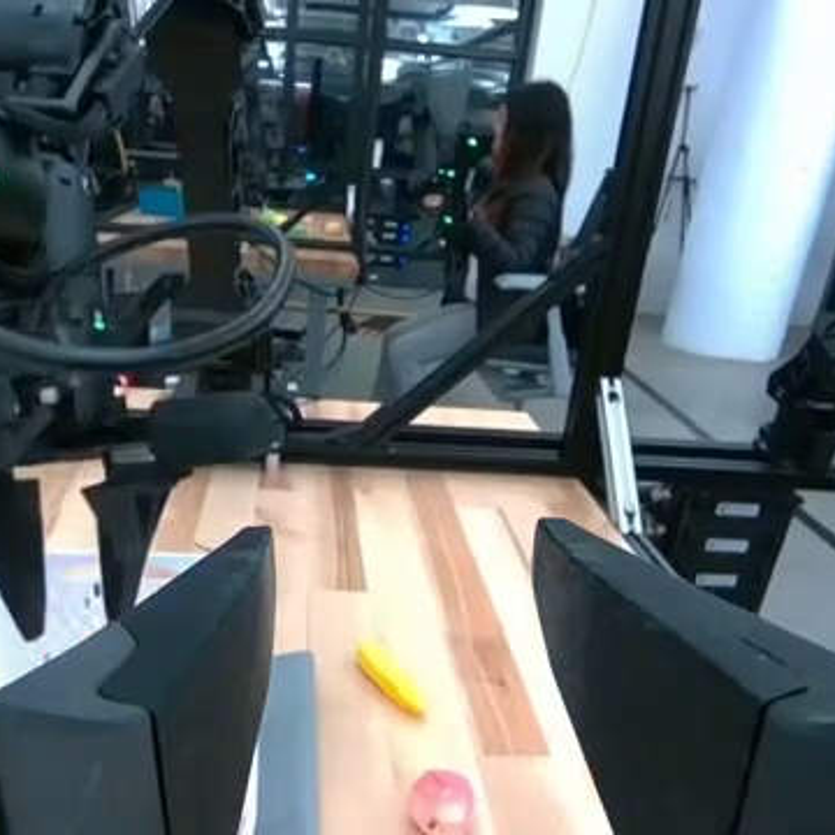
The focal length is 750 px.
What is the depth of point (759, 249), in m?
4.284
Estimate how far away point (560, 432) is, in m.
0.831
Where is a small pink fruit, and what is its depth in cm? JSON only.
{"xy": [441, 796], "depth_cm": 35.0}
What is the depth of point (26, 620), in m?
0.332
